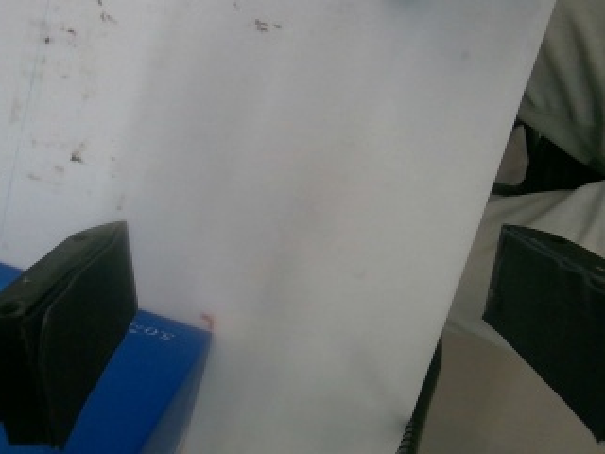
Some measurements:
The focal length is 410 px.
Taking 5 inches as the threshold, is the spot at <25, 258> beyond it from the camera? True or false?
True.
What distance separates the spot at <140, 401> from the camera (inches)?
Looks like 7.2 inches.
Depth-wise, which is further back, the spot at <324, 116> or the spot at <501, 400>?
That would be the spot at <501, 400>.
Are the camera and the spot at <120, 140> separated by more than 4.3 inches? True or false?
True.
